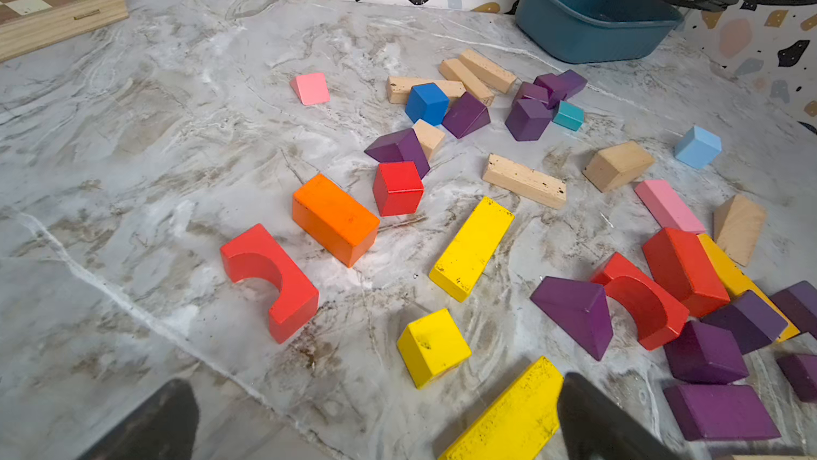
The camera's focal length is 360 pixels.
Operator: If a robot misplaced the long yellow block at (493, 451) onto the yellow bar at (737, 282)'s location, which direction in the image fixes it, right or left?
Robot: Left.
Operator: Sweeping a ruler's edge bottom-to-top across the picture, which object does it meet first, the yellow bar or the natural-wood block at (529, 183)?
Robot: The yellow bar.
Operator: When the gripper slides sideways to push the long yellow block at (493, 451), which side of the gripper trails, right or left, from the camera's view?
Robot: Left.
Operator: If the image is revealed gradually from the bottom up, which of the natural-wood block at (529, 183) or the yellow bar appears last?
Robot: The natural-wood block.
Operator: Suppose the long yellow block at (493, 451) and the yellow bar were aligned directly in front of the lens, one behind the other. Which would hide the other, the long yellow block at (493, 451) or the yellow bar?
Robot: The long yellow block.
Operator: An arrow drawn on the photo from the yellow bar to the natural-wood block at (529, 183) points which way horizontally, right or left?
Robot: Left.
